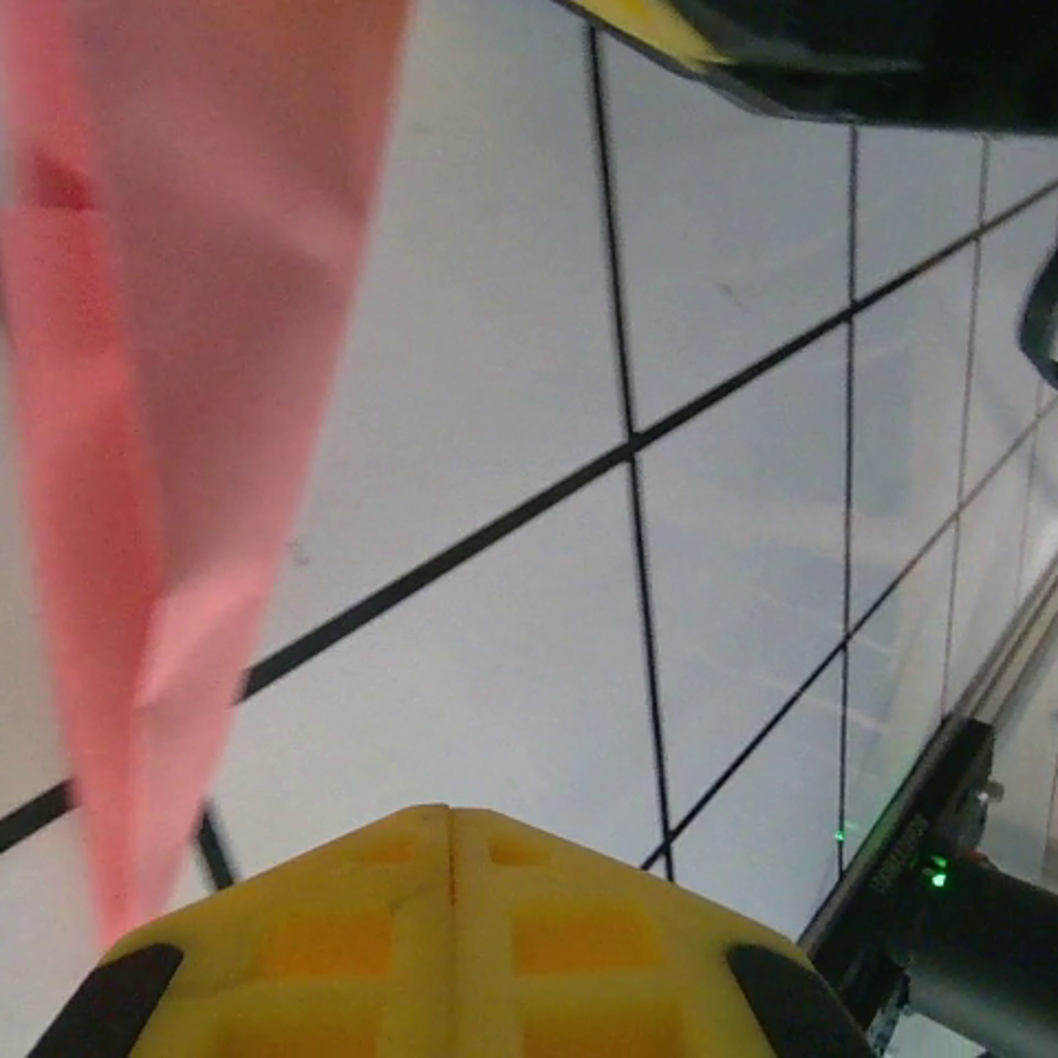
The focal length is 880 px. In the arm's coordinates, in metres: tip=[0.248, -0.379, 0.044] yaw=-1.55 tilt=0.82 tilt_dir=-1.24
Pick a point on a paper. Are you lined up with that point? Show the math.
Paper: at (199, 137)
Spot straight below the gripper: (258, 747)
Gap right in the image ~ -0.005 m
Gap up in the image ~ 0.075 m
Image right, in the arm's axes = (cos(yaw), sin(yaw)) = (cos(-1.55), sin(-1.55)) = (0.021, -1.000)
Image up, in the arm's axes = (-sin(yaw), cos(yaw)) = (1.000, 0.021)
Move = gap right * image right + gap up * image up = -0.005 * (0.021, -1.000) + 0.075 * (1.000, 0.021) = (0.075, 0.007) m
Target = tip + move = (0.248, -0.379) + (0.075, 0.007) = (0.323, -0.372) m
Distance to move = sqrt(0.075**2 + 0.007**2) = 0.075 m
Lined up (within 0.02 m)? 0.075 >= 0.02, so no
